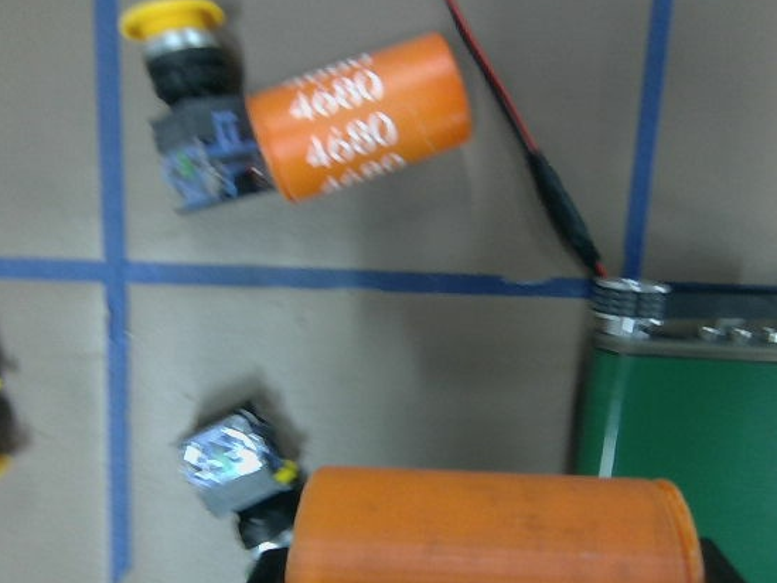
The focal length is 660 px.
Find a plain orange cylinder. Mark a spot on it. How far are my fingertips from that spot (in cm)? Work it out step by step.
Where the fingertips would meet: at (480, 562), depth ~ 16.0 cm
Plain orange cylinder: at (418, 565), depth ~ 13.1 cm
Forward = object depth - fingertip depth = 13.1 - 16.0 = -2.9 cm
Right of the fingertips ~ -1.5 cm
Down from the fingertips ~ -1.0 cm
Distance = sqrt(forward**2 + right**2 + down**2) = sqrt((-2.9)**2 + (-1.5)**2 + (-1.0)**2) = 3.4 cm
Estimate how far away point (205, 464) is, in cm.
28.5
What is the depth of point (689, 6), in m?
0.298
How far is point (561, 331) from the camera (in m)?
0.321
